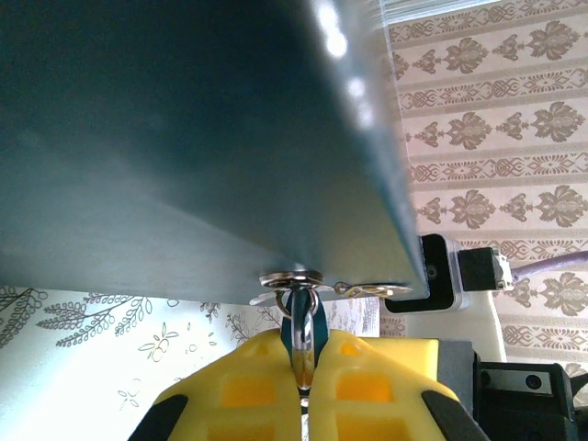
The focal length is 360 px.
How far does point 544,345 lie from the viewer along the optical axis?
56.8cm

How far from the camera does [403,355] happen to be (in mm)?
120

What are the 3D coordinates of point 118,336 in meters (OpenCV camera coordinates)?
(-0.056, 0.036, 0.110)

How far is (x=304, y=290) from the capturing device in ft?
0.299

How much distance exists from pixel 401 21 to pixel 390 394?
78.2cm

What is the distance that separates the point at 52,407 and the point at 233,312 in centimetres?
8.9

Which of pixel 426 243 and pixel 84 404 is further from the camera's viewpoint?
pixel 426 243

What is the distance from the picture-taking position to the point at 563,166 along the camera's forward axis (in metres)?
0.580

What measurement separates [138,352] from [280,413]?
0.079 metres

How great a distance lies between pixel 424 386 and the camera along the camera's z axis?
65 millimetres

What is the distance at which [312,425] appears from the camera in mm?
56

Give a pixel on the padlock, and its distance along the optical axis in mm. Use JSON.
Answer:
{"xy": [299, 331], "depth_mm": 83}

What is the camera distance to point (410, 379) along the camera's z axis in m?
0.067

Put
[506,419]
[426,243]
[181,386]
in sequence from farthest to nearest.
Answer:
1. [426,243]
2. [506,419]
3. [181,386]

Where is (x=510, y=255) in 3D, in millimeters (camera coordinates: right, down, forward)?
(358, 58, 596)

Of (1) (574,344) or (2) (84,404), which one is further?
(1) (574,344)

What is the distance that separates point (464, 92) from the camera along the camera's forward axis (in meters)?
0.644

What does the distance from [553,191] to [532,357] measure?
0.896ft
